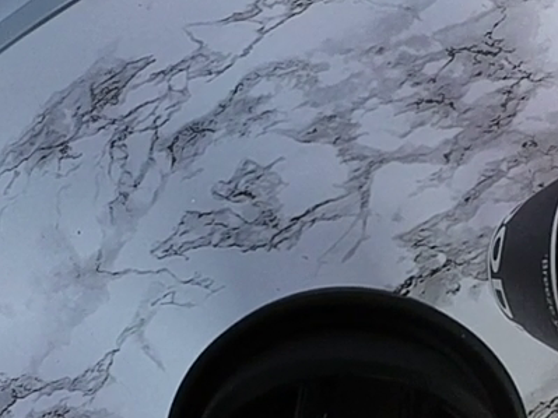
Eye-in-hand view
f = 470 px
I need to know which is nearer the camera, point (421, 362) or point (350, 228). -> Point (421, 362)
How much further from the lens than point (501, 329) is point (189, 147)? -> 1.2 inches
What's the camera's distance to point (186, 28)? -> 9.3 inches
